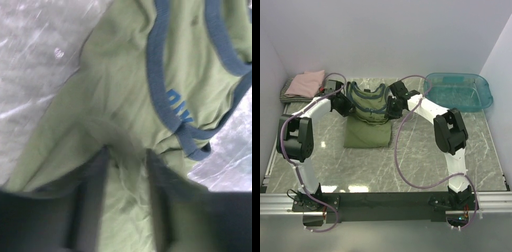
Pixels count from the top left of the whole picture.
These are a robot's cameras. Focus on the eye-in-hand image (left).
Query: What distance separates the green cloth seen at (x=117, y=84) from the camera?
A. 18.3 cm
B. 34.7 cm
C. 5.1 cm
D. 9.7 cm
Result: A
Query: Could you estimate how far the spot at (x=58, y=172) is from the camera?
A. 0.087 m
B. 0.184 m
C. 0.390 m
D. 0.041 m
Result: B
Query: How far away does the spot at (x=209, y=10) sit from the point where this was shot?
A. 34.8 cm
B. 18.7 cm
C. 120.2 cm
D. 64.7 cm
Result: B
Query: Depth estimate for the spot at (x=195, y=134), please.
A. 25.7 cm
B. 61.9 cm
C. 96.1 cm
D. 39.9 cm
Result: A
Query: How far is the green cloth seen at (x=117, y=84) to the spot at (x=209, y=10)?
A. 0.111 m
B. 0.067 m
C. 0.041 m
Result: A
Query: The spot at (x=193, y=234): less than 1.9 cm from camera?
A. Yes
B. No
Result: B
